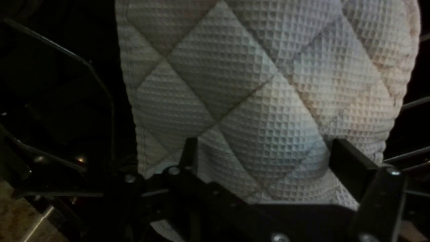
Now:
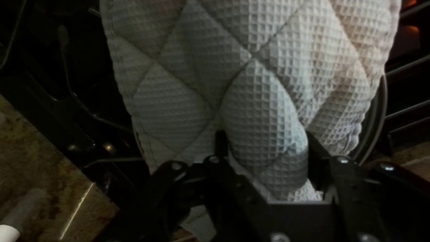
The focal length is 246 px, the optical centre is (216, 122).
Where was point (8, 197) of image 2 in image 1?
out of view
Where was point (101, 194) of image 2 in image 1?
[48, 222]
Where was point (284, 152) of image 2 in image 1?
moved
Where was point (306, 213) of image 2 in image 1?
on the gripper
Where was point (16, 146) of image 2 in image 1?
out of view
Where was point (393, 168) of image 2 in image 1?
on the gripper
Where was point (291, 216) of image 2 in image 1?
on the gripper
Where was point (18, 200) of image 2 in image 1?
out of view
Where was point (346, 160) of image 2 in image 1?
on the gripper
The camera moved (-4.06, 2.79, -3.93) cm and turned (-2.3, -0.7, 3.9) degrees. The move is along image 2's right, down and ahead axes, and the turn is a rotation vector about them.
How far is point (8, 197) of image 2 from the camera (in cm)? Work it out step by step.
Same point in image 1: out of view, so can't triangulate
Estimated depth ≈ 41.7 cm
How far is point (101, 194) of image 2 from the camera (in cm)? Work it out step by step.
Same point in image 1: (48, 222)
Lens distortion: small
With the camera's turn undone = (48, 222) rotated by (2.3, 0.7, -3.9) degrees = (62, 221)
Shift in x = 62 - 101 = -39 px
Pixels from centre = 62 - 216 = -154 px
Depth = (focal length × move right - pixels from centre × move ahead) / shift = (246 × (-4.06) - (-154) × (-3.93)) / (-39) = (-998.76 - 605.22) / (-39) = -1603.98 / (-39) = 41.1 cm
